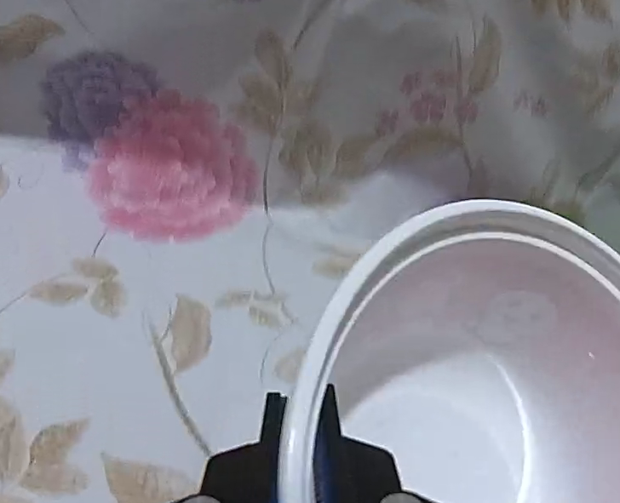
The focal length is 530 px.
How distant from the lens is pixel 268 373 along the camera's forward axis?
233mm

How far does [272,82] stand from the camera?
28.4 cm

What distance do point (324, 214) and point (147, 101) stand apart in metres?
0.13

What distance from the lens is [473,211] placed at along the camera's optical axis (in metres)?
0.14

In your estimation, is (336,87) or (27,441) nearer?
(27,441)

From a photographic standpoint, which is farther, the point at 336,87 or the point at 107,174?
the point at 107,174

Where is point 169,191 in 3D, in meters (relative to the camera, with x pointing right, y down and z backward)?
(-0.087, -0.038, -0.319)

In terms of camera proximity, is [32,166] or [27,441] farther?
[32,166]

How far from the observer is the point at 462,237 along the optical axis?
13.9 centimetres

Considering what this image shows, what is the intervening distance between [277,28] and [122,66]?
0.09 metres

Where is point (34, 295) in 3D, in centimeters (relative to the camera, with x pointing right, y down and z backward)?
(-14.1, 2.1, -24.3)

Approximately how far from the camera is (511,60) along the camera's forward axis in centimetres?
28.1

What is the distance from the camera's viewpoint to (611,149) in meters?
0.32

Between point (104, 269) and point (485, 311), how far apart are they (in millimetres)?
199

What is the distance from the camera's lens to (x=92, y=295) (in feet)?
0.83

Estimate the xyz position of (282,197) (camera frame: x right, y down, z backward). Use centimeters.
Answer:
(-1.8, -3.5, -33.4)

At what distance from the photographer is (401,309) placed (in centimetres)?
14.9

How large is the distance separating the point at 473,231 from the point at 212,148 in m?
0.21

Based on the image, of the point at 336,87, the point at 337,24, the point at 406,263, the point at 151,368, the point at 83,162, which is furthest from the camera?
the point at 83,162

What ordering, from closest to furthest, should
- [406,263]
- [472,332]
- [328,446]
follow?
[328,446]
[406,263]
[472,332]

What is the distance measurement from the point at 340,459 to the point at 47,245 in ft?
0.79

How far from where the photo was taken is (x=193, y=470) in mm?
191

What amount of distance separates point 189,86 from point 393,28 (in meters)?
0.12
